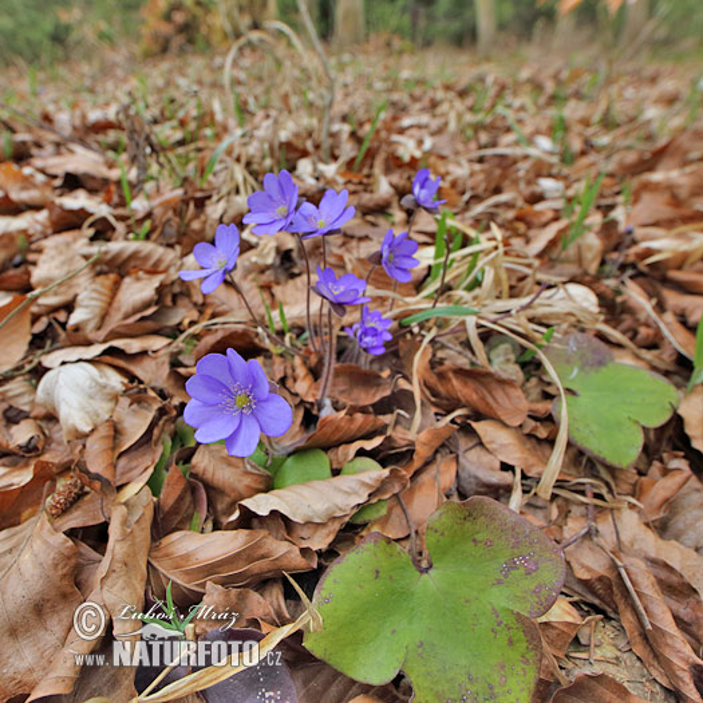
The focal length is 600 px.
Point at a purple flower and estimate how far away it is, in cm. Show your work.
Pixel: (235, 403)
Edges: (196, 371), (279, 435)
Span in pixels = √((279 − 196)² + (435 − 371)²) = 105 px
True span ≈ 2.8 cm
Distance from the camera = focal length × true span / span in pixels = 600 × 2.8 / 105 = 16.0 cm
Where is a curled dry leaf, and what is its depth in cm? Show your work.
Pixel: (327, 496)
Edges: (233, 516), (406, 481)
Span in pixels = √((406 − 233)² + (516 − 481)²) = 177 px
True span ≈ 5.4 cm
Distance from the camera = focal length × true span / span in pixels = 600 × 5.4 / 177 = 18.3 cm
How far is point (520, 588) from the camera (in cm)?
16.2
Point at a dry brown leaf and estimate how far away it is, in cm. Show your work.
Pixel: (110, 595)
Edges: (70, 691), (150, 493)
Span in pixels = √((150 − 70)² + (691 − 493)²) = 214 px
True span ≈ 5.9 cm
Distance from the camera = focal length × true span / span in pixels = 600 × 5.9 / 214 = 16.5 cm
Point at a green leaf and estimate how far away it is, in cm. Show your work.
Pixel: (443, 607)
Edges: (304, 642), (561, 577)
Span in pixels = √((561 − 304)² + (642 − 577)²) = 265 px
True span ≈ 7.1 cm
Distance from the camera = focal length × true span / span in pixels = 600 × 7.1 / 265 = 16.1 cm
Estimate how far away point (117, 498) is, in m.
0.188
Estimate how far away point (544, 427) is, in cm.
22.0
